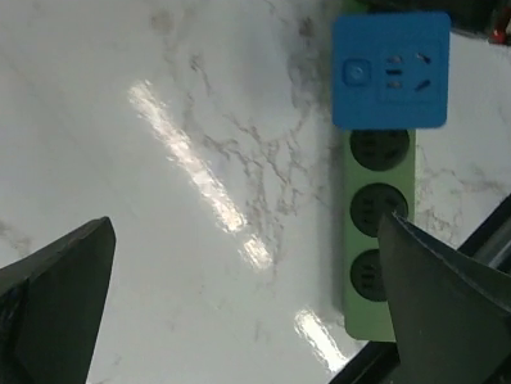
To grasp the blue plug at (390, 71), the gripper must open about 2.2 in.
